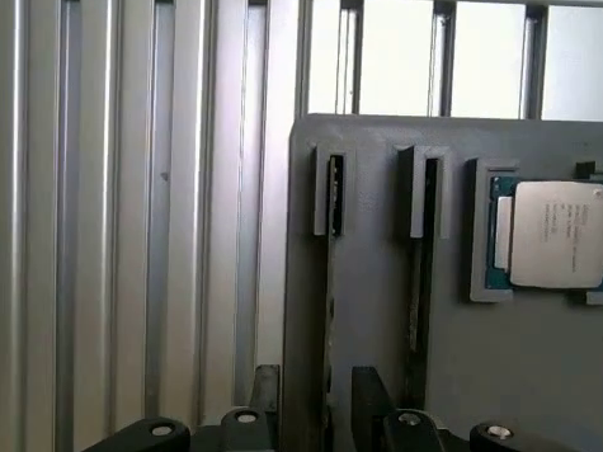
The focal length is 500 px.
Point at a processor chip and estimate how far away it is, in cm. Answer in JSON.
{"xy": [560, 226], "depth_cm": 19.6}
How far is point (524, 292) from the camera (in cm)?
21.1
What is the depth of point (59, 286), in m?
0.22
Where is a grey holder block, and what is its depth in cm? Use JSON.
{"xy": [484, 168], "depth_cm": 19.9}
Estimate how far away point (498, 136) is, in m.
0.21
